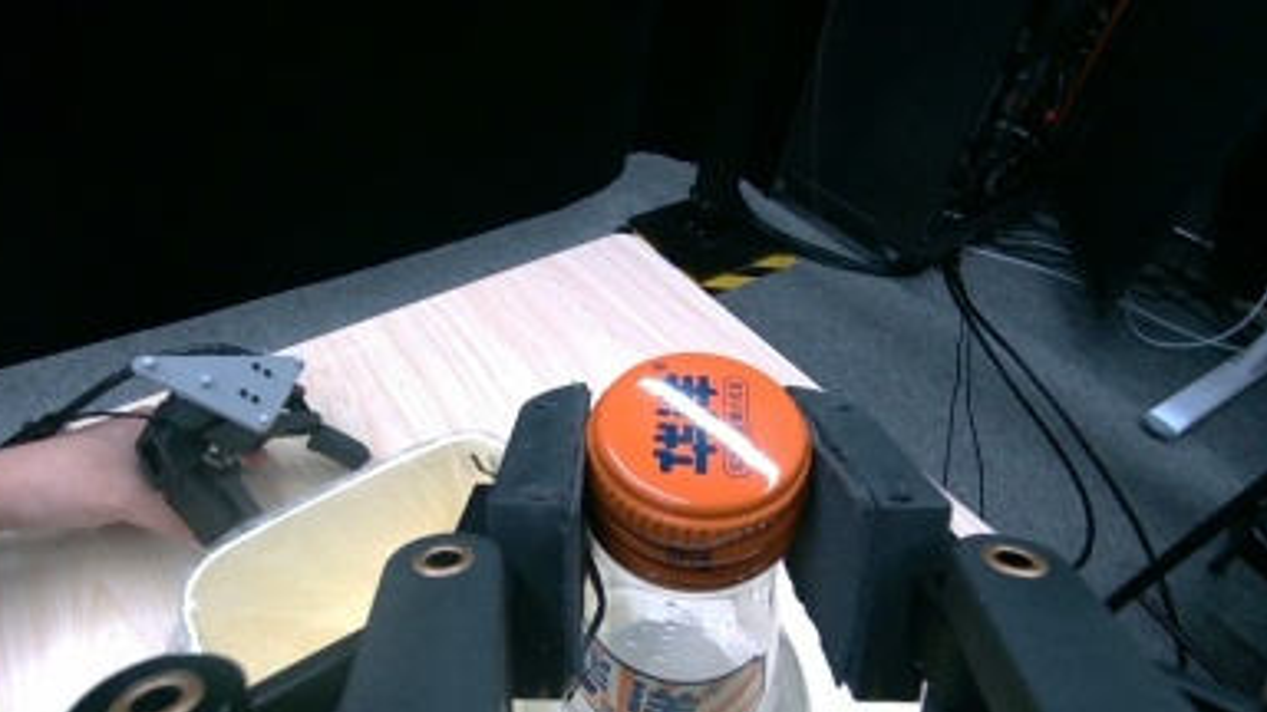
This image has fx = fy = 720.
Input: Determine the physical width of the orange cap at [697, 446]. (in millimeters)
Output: 25 mm
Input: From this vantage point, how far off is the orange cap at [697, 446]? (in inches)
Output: 3.4 in
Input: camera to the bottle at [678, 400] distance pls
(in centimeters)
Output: 9.1 cm
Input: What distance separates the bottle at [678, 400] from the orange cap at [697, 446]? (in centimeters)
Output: 0.8 cm
